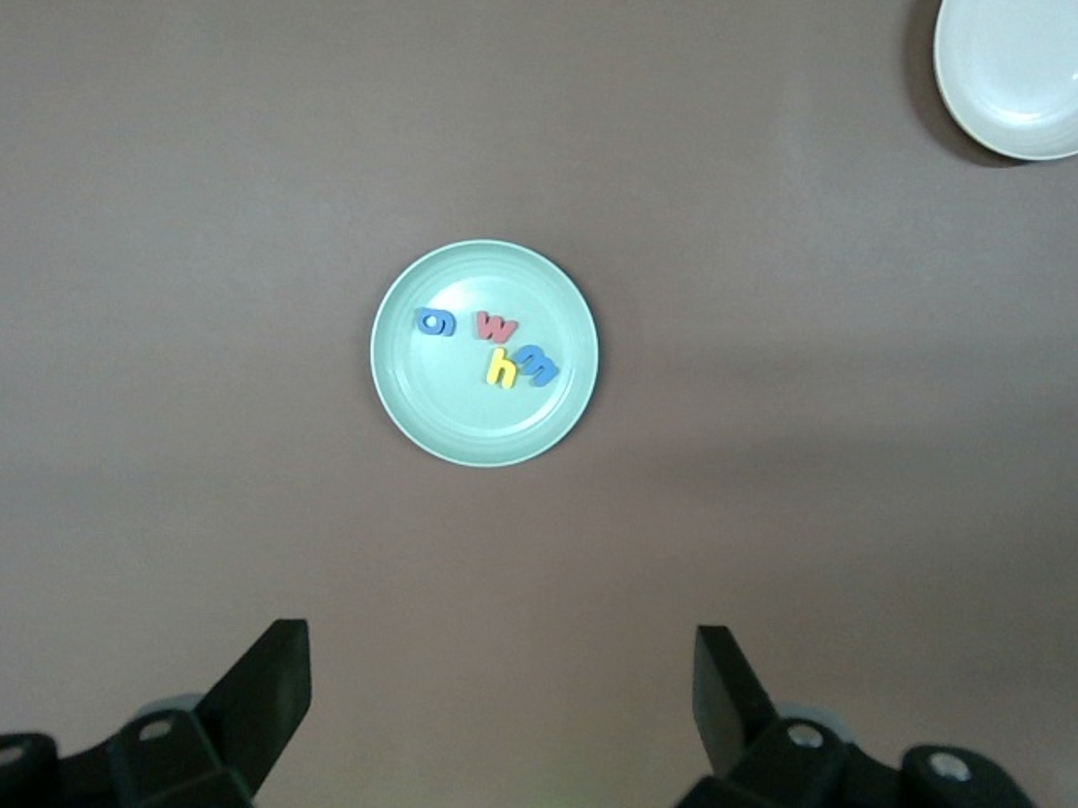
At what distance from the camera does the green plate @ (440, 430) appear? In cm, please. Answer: 59.9
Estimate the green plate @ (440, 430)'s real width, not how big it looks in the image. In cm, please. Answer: 20.0
